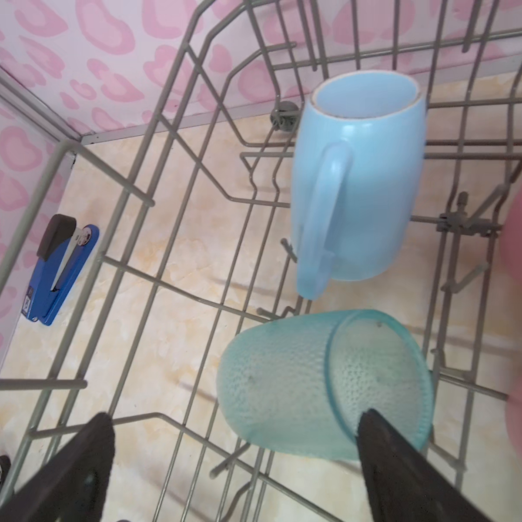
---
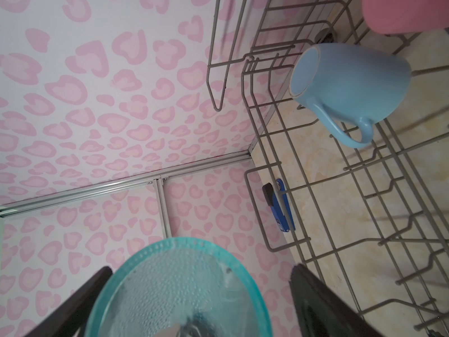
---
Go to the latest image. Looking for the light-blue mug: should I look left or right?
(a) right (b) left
a
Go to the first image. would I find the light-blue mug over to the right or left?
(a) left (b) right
b
